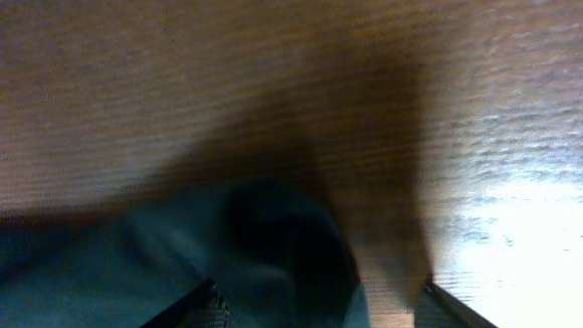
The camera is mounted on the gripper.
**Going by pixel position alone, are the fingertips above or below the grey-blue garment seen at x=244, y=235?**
Below.

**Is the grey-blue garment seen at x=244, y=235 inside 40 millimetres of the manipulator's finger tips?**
Yep.

